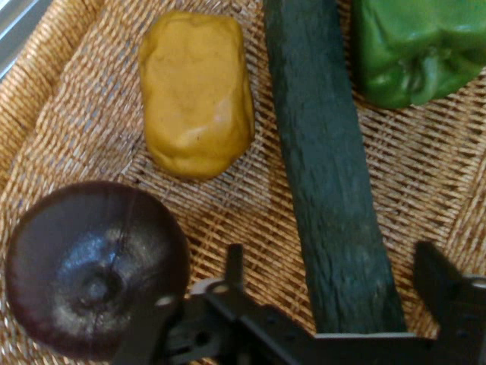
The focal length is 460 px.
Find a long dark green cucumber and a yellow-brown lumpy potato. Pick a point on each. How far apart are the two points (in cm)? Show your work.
Long dark green cucumber: at (326, 151), depth ≈ 20.0 cm
Yellow-brown lumpy potato: at (195, 90), depth ≈ 22.1 cm
Difference across the image ≈ 6.7 cm
Depth difference = 22.1 - 20.0 = 2.1 cm
Total distance = √(difference across the image² + depth difference²) = √(6.7² + 2.1²) = 7.0 cm
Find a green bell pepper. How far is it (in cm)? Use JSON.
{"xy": [418, 46], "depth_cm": 20.9}
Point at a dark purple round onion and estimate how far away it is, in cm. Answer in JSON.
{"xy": [94, 265], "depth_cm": 18.9}
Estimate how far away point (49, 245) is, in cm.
19.0
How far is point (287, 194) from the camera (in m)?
0.258
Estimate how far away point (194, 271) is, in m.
0.251
